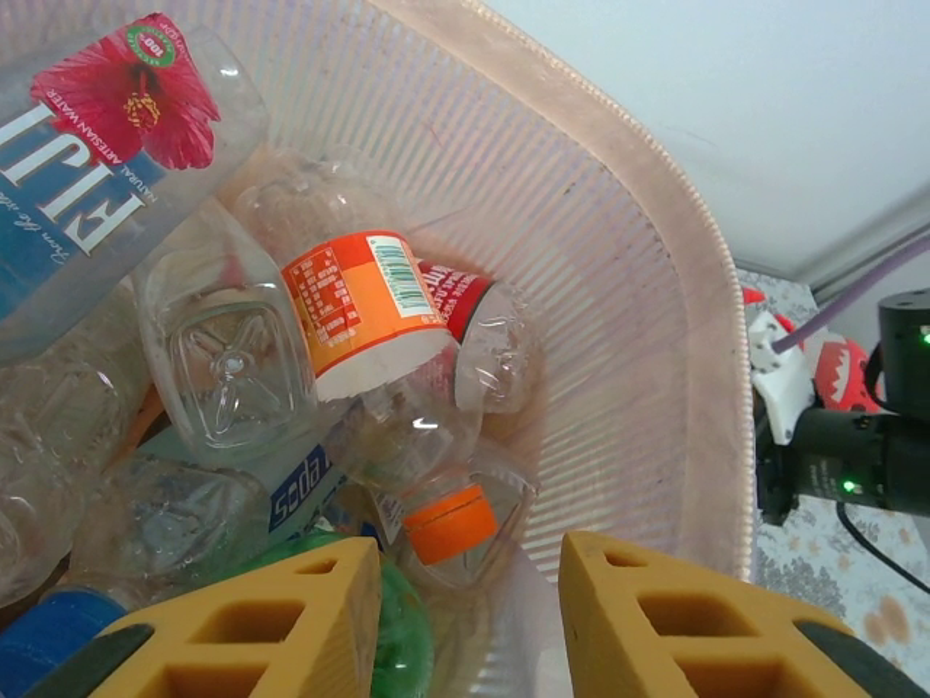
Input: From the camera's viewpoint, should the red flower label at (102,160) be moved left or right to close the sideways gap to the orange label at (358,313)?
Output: right
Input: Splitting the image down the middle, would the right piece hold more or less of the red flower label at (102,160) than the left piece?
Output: less
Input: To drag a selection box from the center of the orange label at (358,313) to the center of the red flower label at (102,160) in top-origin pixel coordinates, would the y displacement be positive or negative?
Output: negative
